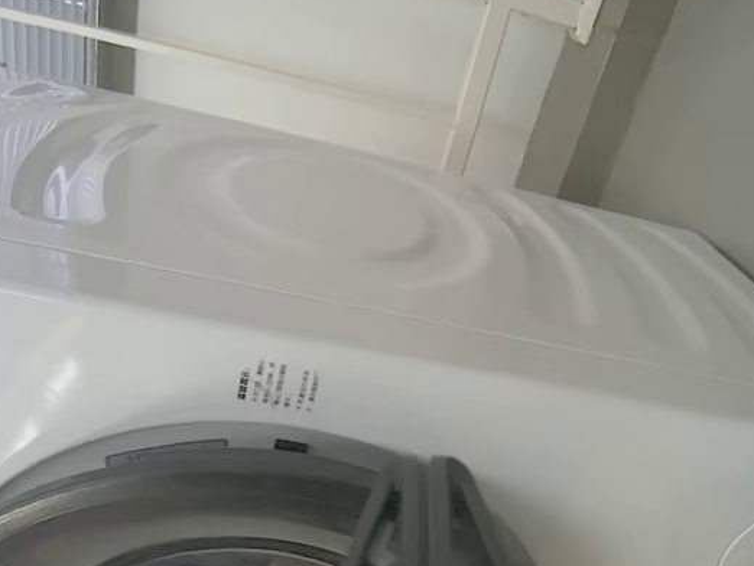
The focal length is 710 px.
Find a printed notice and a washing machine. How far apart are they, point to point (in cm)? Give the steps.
Printed notice: at (280, 386), depth ~ 39.7 cm
Washing machine: at (81, 321), depth ~ 37.0 cm
Difference in the image plane ~ 10.7 cm
Depth difference = 39.7 - 37.0 = 2.7 cm
Straight-line distance = sqrt(difference in the image plane**2 + depth difference**2) = sqrt(10.7**2 + 2.7**2) = 11.0 cm
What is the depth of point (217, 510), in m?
0.387
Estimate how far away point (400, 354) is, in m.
0.395
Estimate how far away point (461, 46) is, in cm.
108.2
